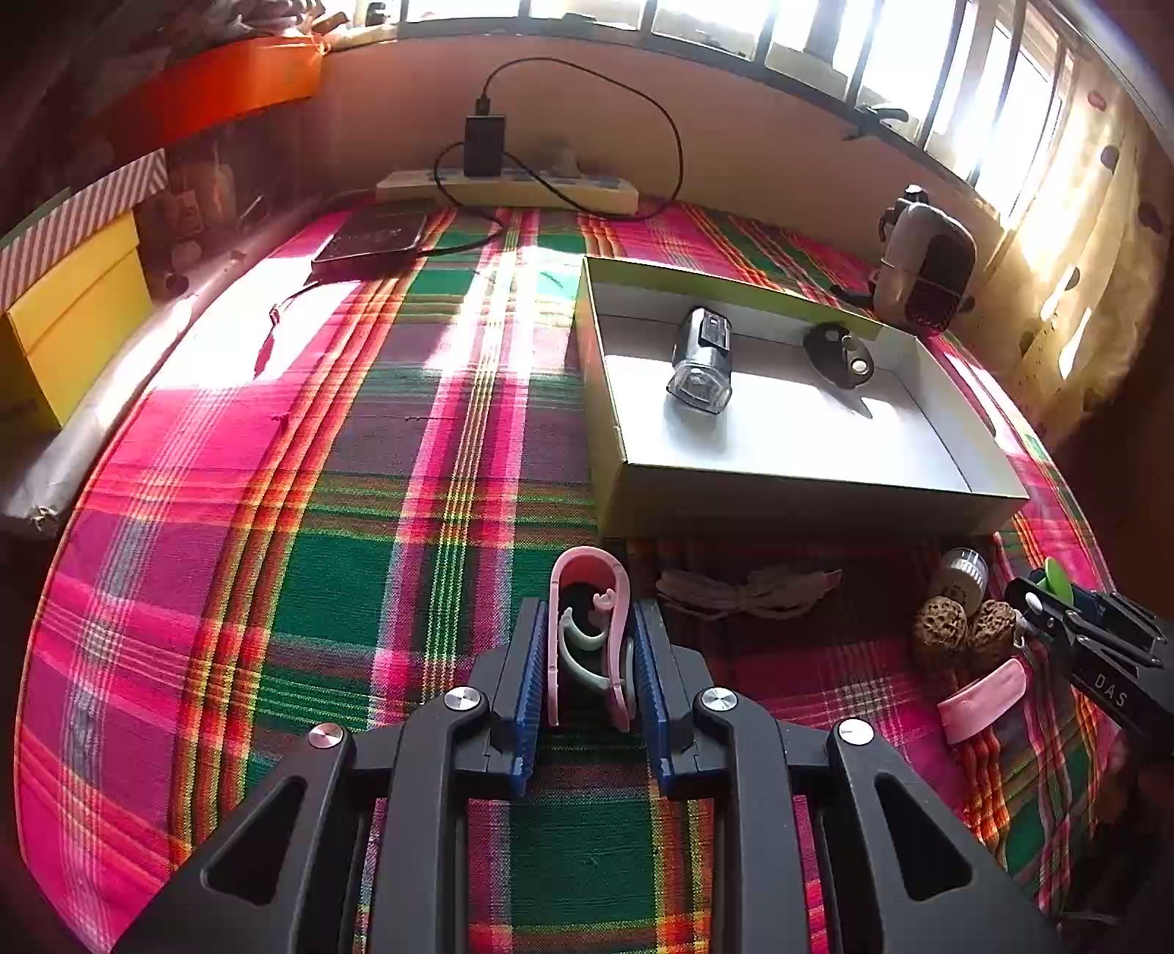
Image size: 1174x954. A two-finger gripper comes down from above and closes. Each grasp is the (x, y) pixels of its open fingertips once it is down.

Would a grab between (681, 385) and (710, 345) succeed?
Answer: No

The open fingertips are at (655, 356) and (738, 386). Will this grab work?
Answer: Yes

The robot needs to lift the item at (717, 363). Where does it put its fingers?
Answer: [[651, 349], [741, 378]]

